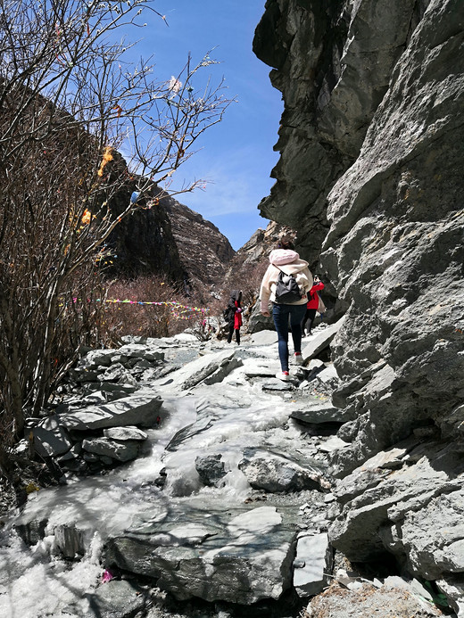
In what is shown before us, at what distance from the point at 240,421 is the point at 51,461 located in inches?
71.8

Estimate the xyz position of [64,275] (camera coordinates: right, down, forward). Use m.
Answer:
(-1.67, -0.34, 4.30)

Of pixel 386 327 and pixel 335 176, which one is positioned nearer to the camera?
pixel 386 327

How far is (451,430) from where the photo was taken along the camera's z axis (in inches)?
71.9

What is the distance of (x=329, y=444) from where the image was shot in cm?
364

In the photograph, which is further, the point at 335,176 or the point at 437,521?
the point at 335,176

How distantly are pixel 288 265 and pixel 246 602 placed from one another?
12.0ft

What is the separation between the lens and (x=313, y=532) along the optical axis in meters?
2.54

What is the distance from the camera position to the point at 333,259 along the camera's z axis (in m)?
2.80

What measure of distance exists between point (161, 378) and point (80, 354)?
52.0 inches

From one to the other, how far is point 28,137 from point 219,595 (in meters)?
3.27

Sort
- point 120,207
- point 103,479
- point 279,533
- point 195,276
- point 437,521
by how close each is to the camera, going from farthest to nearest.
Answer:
point 195,276 → point 120,207 → point 103,479 → point 279,533 → point 437,521

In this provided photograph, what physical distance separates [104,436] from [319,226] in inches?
486

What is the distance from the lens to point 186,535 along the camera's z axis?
2.61 m

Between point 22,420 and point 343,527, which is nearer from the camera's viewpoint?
point 343,527

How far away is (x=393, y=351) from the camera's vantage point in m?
1.90

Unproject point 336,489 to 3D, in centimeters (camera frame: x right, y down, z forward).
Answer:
(56, 97, 231)

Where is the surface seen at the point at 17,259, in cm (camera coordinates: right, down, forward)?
(-204, -48, 411)

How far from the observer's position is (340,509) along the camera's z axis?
2283 mm

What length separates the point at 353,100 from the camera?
1021 centimetres

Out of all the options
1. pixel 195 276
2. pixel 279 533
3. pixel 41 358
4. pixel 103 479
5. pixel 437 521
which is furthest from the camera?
pixel 195 276

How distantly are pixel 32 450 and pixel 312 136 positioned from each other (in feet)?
40.2

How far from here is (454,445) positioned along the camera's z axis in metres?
1.79
